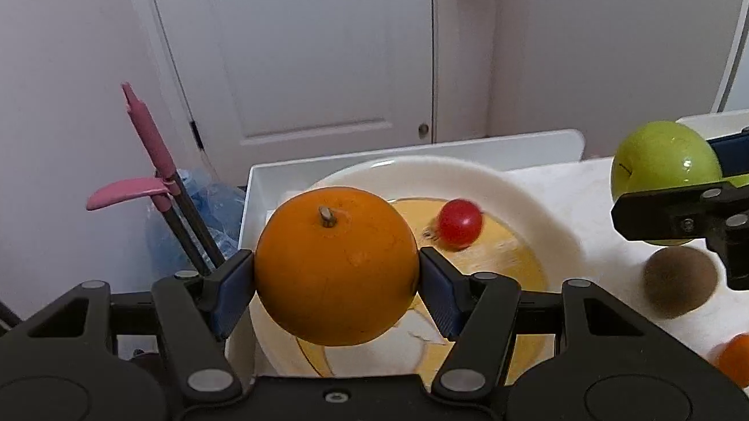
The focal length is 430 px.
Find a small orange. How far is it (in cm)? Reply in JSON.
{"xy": [335, 258], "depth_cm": 12.6}
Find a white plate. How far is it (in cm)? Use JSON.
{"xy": [443, 178], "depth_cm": 30.4}
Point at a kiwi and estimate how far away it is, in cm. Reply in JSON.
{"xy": [679, 276], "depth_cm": 19.8}
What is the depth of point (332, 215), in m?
0.13
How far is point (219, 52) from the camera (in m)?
1.15
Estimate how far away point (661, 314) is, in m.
0.21
